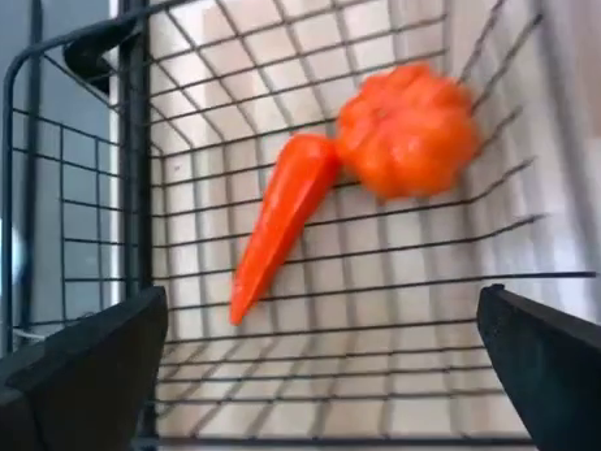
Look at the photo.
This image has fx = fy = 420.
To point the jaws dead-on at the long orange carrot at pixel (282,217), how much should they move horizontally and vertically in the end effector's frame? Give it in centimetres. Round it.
Move the gripper 1 cm left and 3 cm down.
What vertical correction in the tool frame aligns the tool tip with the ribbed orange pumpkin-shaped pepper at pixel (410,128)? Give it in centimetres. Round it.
Moving 3 cm up aligns it.
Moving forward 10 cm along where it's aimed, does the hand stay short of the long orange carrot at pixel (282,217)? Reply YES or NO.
YES
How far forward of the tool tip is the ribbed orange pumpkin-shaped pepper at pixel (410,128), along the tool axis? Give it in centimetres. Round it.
14 cm more.
